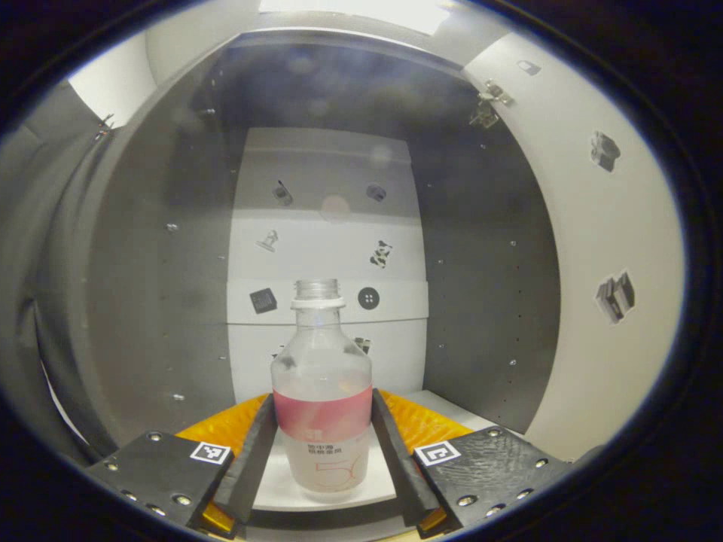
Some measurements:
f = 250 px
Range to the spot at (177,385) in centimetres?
14.1cm
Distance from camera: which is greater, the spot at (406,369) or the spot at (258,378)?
the spot at (406,369)
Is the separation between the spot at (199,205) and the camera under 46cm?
yes
